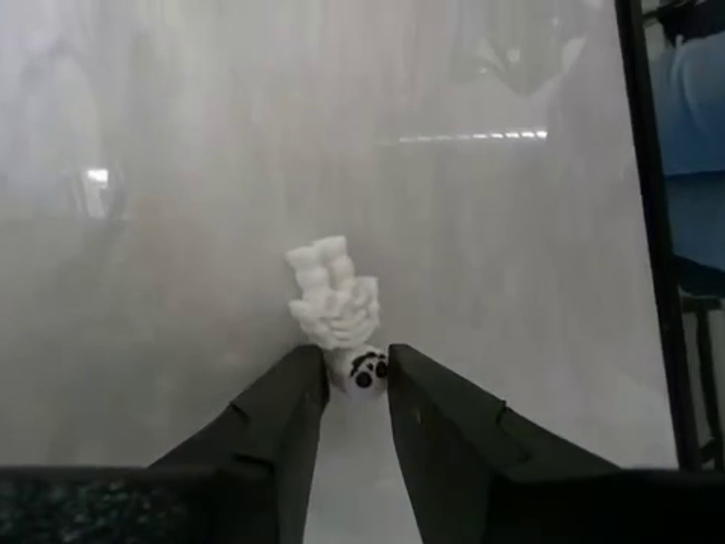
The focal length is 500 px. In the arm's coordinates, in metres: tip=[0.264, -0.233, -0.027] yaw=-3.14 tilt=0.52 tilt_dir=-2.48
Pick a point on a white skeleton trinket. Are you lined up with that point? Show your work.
White skeleton trinket: pixel (334, 307)
Where the gripper would land: (343, 362)
Error right in the picture: about 0.000 m
Error up in the picture: about 0.012 m
Picture right, in the arm's axes = (cos(yaw), sin(yaw)) = (cos(-3.14), sin(-3.14)) = (-1.000, -0.002)
Picture up, in the arm's axes = (-sin(yaw), cos(yaw)) = (0.002, -1.000)
Move = error right * picture right + error up * picture up = 0.000 * (-1.000, -0.002) + 0.012 * (0.002, -1.000) = (0.000, -0.012) m
Target = tip + move = (0.264, -0.233) + (0.000, -0.012) = (0.264, -0.245) m
Length of the move = sqrt(0.000^2 + (-0.012)^2) = 0.012 m
Lined up (within 0.02 m)? 0.012 < 0.02, so yes
